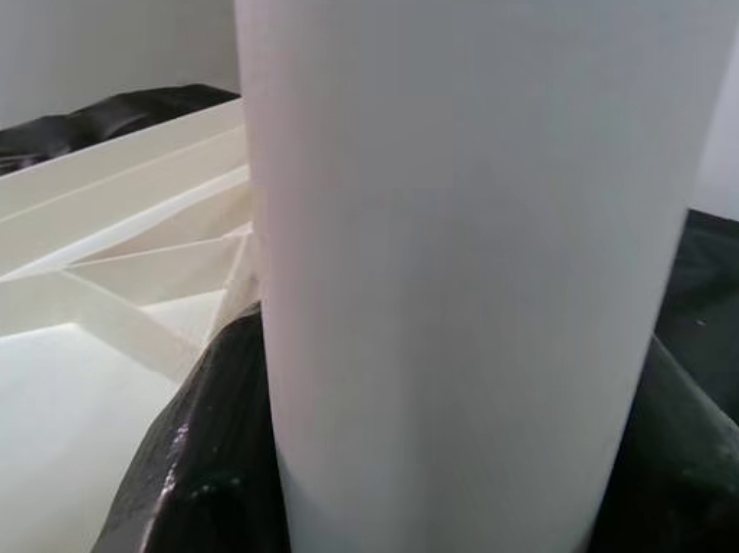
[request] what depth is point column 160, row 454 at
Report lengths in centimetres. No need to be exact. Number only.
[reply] 6
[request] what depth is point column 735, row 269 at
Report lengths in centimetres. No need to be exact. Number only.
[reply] 37
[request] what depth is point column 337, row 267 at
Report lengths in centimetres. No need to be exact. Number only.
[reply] 5
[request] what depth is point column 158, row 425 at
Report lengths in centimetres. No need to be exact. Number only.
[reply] 6
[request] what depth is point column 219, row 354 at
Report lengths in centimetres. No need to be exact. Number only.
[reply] 7
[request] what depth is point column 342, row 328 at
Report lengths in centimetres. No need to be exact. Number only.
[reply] 5
